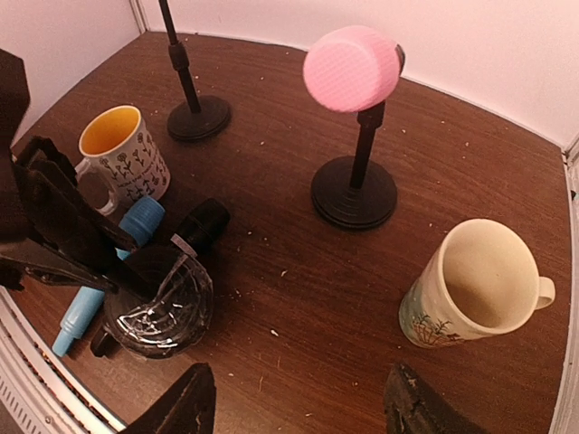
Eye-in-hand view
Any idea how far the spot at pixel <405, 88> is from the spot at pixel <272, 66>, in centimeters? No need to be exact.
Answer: Around 27 centimeters, point to point.
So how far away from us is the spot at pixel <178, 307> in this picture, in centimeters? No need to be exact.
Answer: Around 26 centimeters.
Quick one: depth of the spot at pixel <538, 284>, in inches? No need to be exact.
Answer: The camera is 7 inches from the spot at pixel <538, 284>.
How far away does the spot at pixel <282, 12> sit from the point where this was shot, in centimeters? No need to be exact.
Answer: I'd say 57 centimeters.
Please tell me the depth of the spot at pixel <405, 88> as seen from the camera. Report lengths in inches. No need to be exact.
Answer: Depth: 21 inches.
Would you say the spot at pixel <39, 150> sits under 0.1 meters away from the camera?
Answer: Nope.
